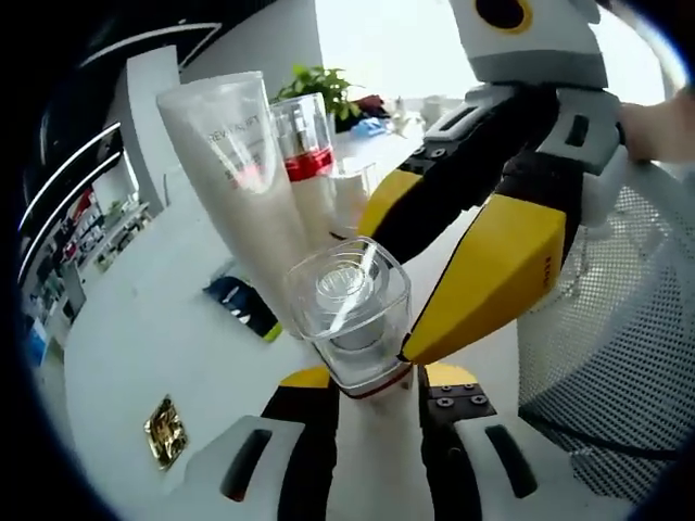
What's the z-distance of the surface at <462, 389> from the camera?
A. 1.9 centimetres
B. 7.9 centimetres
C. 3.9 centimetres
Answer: B
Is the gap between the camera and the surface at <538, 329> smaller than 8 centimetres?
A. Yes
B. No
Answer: B
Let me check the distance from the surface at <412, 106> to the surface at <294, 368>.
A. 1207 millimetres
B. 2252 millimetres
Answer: B
